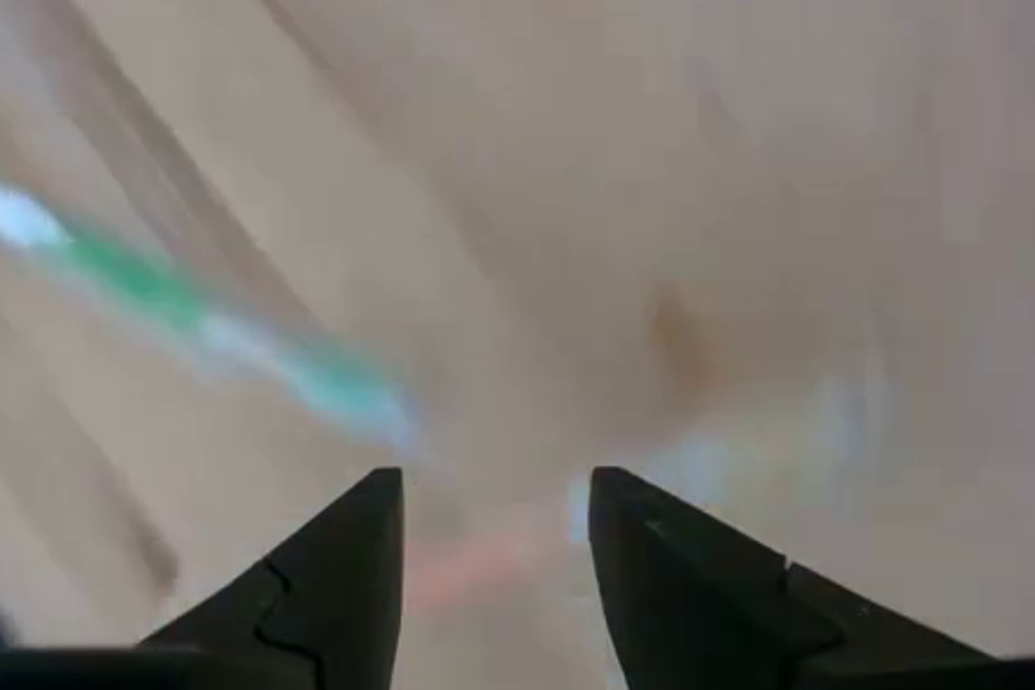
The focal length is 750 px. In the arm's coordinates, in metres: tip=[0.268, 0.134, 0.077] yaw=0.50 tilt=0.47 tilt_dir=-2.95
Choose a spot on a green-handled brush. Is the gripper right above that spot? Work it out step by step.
Green-handled brush: pixel (178, 306)
Going straight down, the gripper lands at: (611, 380)
Error right in the picture ≈ -0.127 m
Error up in the picture ≈ 0.010 m
Picture right, in the arm's axes = (cos(yaw), sin(yaw)) = (cos(0.50), sin(0.50)) = (0.878, 0.479)
Picture up, in the arm's axes = (-sin(yaw), cos(yaw)) = (-0.479, 0.878)
Move = error right × picture right + error up × picture up = -0.127 × (0.878, 0.479) + 0.010 × (-0.479, 0.878) = (-0.116, -0.052) m
New position = tip + move = (0.268, 0.134) + (-0.116, -0.052) = (0.152, 0.082) m
Length of the move = √((-0.116)² + (-0.052)²) = 0.127 m
Lined up (within 0.02 m)? 0.127 ≥ 0.02, so no
